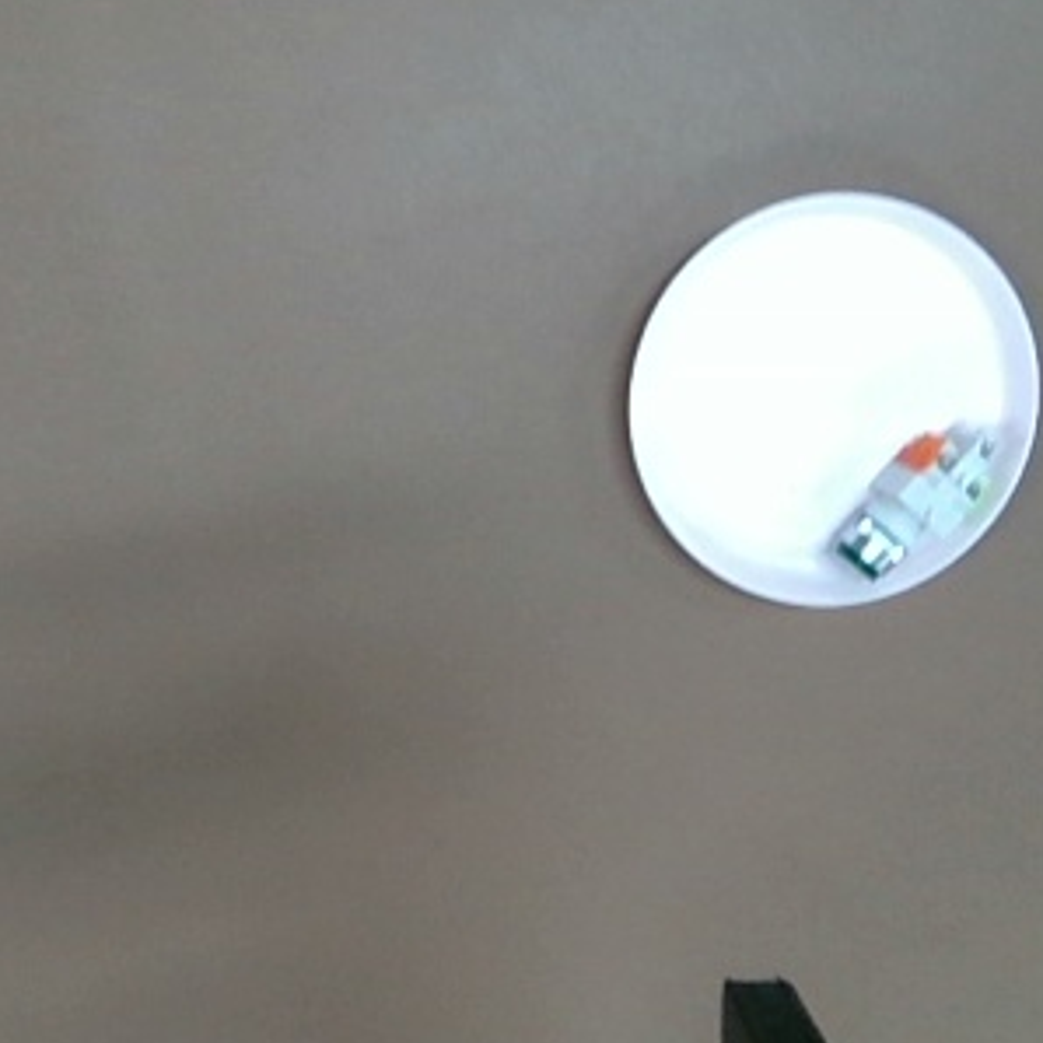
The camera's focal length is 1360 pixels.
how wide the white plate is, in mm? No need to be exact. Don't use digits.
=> One hundred eighty-six millimetres
